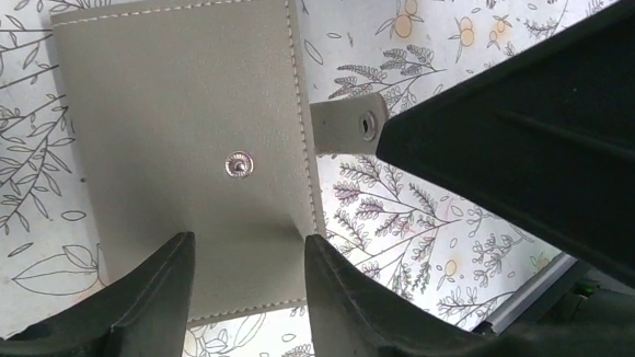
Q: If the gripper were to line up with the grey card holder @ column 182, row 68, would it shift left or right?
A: My answer: left.
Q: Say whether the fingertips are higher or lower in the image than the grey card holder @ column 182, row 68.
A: The fingertips are lower in the image.
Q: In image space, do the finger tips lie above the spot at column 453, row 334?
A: Yes.
